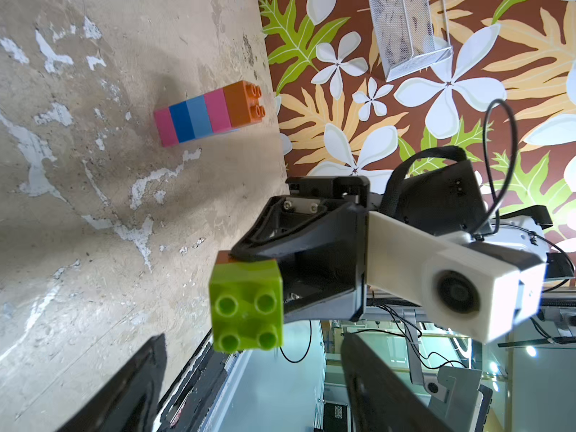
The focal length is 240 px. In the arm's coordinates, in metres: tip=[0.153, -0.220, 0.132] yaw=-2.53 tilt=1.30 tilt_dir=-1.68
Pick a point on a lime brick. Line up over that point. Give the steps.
Lime brick: at (246, 305)
Where the gripper would land: (57, 334)
Error right in the picture ≈ 0.001 m
Error up in the picture ≈ 0.015 m
Picture right, in the arm's axes = (cos(yaw), sin(yaw)) = (cos(-2.53), sin(-2.53)) = (-0.819, -0.574)
Picture up, in the arm's axes = (-sin(yaw), cos(yaw)) = (0.574, -0.819)
Move = error right · picture right + error up · picture up = 0.001 · (-0.819, -0.574) + 0.015 · (0.574, -0.819) = (0.008, -0.013) m
New position = tip + move = (0.153, -0.220) + (0.008, -0.013) = (0.161, -0.233) m
Distance to move = √(0.008² + (-0.013)²) = 0.015 m
Already lined up (within 0.02 m)? 0.015 < 0.02, so yes
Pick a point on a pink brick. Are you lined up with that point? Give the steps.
Pink brick: at (215, 101)
Where the gripper would land: (57, 334)
Error right in the picture ≈ 0.042 m
Error up in the picture ≈ 0.170 m
Picture right, in the arm's axes = (cos(yaw), sin(yaw)) = (cos(-2.53), sin(-2.53)) = (-0.819, -0.574)
Picture up, in the arm's axes = (-sin(yaw), cos(yaw)) = (0.574, -0.819)
Move = error right · picture right + error up · picture up = 0.042 · (-0.819, -0.574) + 0.170 · (0.574, -0.819) = (0.063, -0.163) m
New position = tip + move = (0.153, -0.220) + (0.063, -0.163) = (0.216, -0.383) m
Distance to move = √(0.063² + (-0.163)²) = 0.175 m
Lined up (within 0.02 m)? 0.175 ≥ 0.02, so no
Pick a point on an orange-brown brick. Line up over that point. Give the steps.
Orange-brown brick: at (242, 93)
Where the gripper would land: (57, 334)
Error right in the picture ≈ 0.042 m
Error up in the picture ≈ 0.168 m
Picture right, in the arm's axes = (cos(yaw), sin(yaw)) = (cos(-2.53), sin(-2.53)) = (-0.819, -0.574)
Picture up, in the arm's axes = (-sin(yaw), cos(yaw)) = (0.574, -0.819)
Move = error right · picture right + error up · picture up = 0.042 · (-0.819, -0.574) + 0.168 · (0.574, -0.819) = (0.062, -0.162) m
New position = tip + move = (0.153, -0.220) + (0.062, -0.162) = (0.215, -0.382) m
Distance to move = √(0.062² + (-0.162)²) = 0.173 m
Already lined up (within 0.02 m)? 0.173 ≥ 0.02, so no
